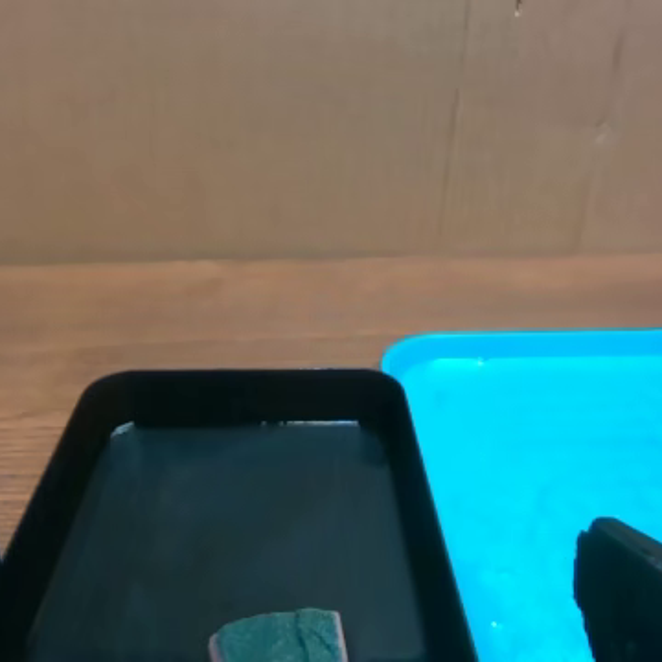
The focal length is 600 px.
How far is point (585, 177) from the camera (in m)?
0.582
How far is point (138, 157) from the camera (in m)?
0.557
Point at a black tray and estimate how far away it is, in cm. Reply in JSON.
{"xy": [232, 504], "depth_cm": 31.7}
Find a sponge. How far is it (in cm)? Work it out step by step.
Position in the image: (293, 635)
Edges: (214, 635), (342, 635)
Size in pixels = 342 − 214 = 128 px
Physical size ≈ 5.0 cm
Depth = focal length × physical size ÷ size in pixels = 600 × 5.0 ÷ 128 = 23.4 cm
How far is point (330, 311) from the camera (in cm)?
50.8
